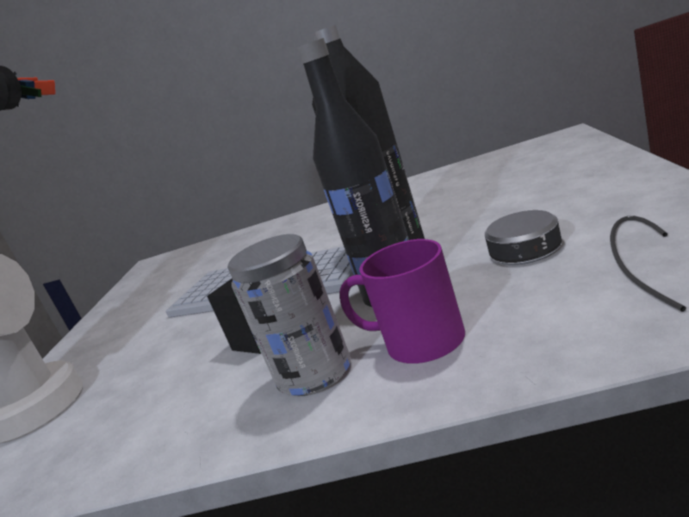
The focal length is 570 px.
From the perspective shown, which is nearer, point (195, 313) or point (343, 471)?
point (343, 471)

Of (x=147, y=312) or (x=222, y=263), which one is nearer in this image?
(x=147, y=312)

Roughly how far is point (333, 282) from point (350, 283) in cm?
18.5

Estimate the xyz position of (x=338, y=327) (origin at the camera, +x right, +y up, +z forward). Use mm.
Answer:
(-6, -68, 555)

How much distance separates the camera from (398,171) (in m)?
0.718

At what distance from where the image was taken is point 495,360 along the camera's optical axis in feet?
1.647

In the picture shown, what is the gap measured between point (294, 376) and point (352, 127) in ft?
0.866

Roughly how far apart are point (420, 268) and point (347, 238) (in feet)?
0.523

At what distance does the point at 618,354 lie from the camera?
17.97 inches

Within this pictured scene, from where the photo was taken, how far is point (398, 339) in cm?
53.4

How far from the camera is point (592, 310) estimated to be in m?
0.524

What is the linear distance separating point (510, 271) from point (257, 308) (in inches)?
11.81

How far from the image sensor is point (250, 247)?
55.4cm

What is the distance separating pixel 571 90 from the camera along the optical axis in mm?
2650

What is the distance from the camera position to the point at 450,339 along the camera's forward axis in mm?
533

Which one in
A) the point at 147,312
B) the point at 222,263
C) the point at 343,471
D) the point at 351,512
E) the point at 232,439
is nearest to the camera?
the point at 343,471

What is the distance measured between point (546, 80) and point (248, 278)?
2.517 m

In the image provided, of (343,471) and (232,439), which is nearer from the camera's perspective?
(343,471)

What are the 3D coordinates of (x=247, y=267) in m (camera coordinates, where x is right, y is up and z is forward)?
(-0.086, -0.008, 0.501)

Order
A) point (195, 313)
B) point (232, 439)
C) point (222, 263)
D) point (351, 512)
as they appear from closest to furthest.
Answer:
point (232, 439), point (195, 313), point (222, 263), point (351, 512)

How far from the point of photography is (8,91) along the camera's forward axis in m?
0.793

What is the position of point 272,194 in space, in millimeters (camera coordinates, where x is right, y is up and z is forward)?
(-374, 334, 2953)

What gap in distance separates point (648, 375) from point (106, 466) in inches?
19.21
